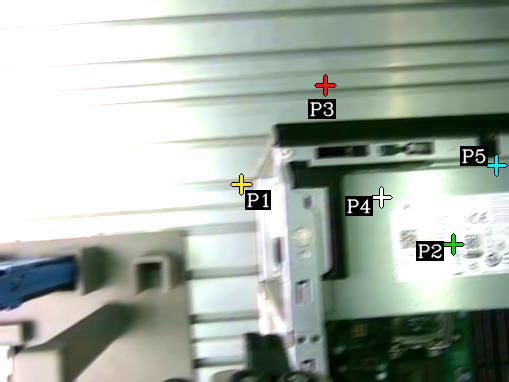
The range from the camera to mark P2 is 22 cm.
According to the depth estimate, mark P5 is 22 cm from the camera.
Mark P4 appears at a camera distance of 21 cm.
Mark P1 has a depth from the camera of 37 cm.
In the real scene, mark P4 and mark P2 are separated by 5 cm, point to point.
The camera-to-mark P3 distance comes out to 38 cm.
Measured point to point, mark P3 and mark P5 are 19 cm apart.
